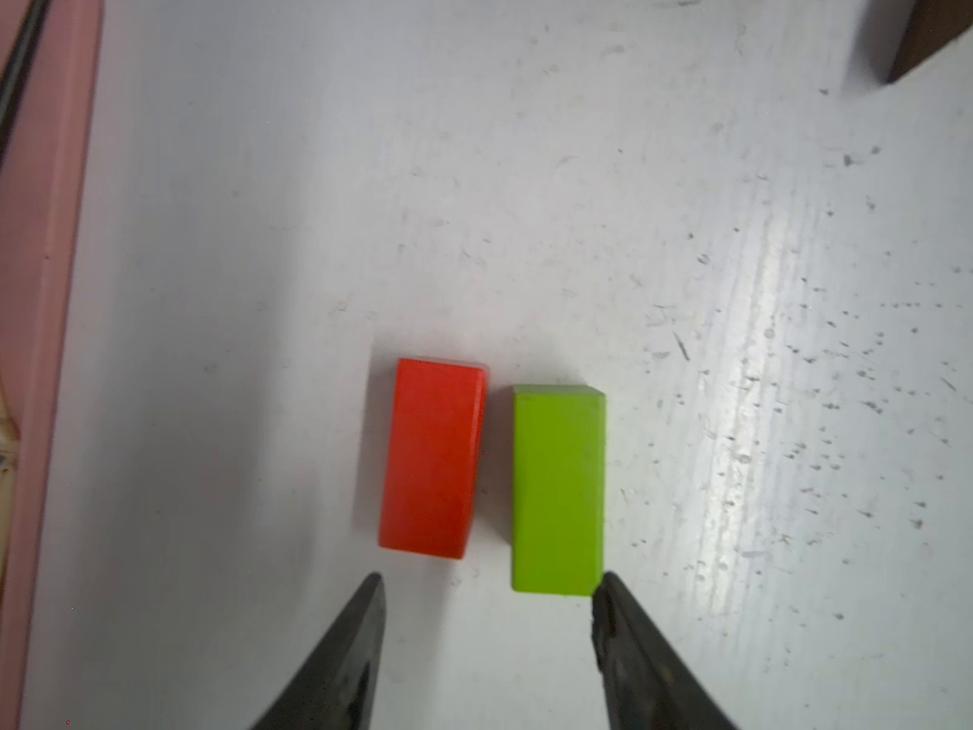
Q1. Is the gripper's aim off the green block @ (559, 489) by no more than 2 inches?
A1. yes

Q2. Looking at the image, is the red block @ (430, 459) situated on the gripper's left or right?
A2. left

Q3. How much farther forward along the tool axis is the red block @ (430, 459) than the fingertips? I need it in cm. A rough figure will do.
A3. 4

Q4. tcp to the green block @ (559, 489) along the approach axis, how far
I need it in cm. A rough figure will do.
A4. 4

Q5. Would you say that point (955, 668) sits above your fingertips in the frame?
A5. no

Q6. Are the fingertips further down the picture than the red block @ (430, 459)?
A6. yes

